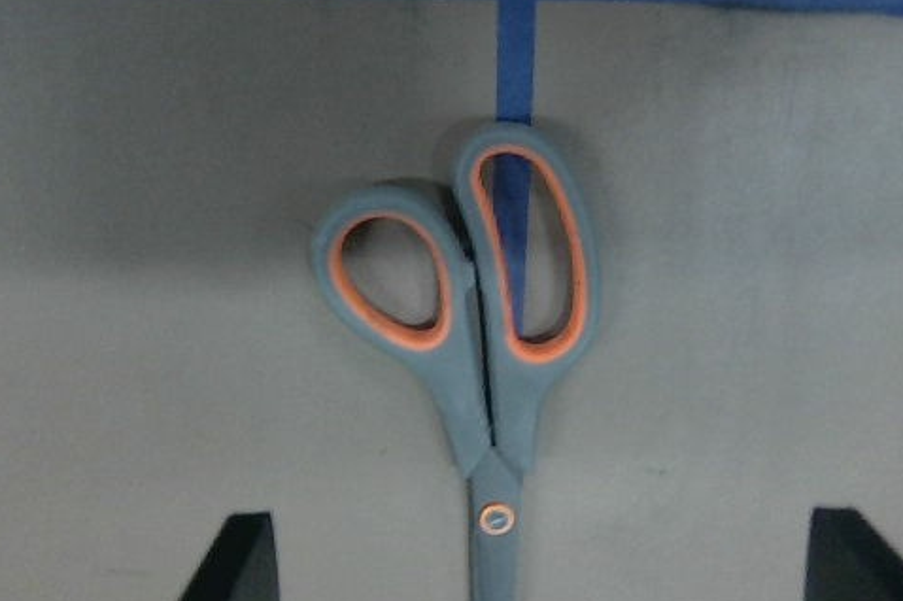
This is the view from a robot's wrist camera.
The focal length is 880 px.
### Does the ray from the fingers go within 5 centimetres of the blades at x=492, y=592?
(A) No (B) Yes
(A) No

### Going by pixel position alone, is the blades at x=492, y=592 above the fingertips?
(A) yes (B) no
(B) no

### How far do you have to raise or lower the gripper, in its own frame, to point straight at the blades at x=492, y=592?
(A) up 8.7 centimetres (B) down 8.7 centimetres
(B) down 8.7 centimetres

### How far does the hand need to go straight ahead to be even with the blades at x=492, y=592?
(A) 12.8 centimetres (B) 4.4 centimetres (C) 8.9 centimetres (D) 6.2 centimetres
(A) 12.8 centimetres

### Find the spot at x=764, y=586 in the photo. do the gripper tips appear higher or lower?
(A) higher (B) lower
(A) higher

